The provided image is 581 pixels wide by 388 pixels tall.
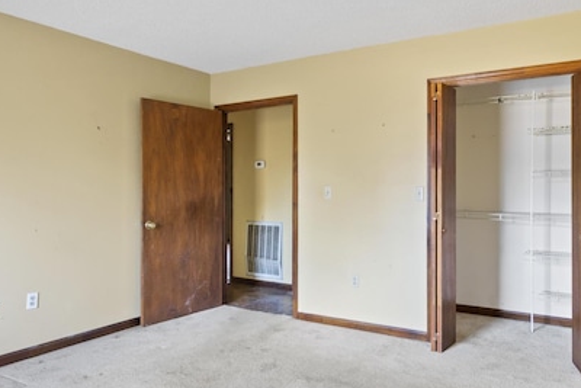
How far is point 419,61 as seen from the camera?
3488 millimetres

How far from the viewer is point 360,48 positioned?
149 inches

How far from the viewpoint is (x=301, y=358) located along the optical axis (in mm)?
3198

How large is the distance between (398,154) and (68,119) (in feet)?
8.43

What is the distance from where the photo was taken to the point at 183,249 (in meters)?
4.34

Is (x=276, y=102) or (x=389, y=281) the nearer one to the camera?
(x=389, y=281)

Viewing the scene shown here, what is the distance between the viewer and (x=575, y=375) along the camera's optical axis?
2.74m

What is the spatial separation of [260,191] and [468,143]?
252 centimetres

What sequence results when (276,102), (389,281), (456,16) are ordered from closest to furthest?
(456,16) < (389,281) < (276,102)

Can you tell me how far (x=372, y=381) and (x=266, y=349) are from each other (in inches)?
36.3

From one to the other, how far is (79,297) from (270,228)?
92.1 inches

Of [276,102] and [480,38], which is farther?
[276,102]

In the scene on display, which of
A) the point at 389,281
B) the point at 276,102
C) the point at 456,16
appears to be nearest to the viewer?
the point at 456,16

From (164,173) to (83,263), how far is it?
1.00 m

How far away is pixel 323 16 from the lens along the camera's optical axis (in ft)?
10.2

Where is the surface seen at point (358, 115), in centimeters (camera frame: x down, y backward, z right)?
(-67, -380, 58)

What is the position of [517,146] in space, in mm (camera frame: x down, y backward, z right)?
(-451, -4084, 2144)

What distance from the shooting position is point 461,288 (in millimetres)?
4387

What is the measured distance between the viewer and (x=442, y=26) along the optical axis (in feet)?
10.6

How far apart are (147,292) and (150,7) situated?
2327 mm

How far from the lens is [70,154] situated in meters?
3.63

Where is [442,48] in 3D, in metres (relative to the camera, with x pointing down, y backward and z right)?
(-1.12, -3.38, 1.17)

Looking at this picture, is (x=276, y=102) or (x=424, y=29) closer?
(x=424, y=29)
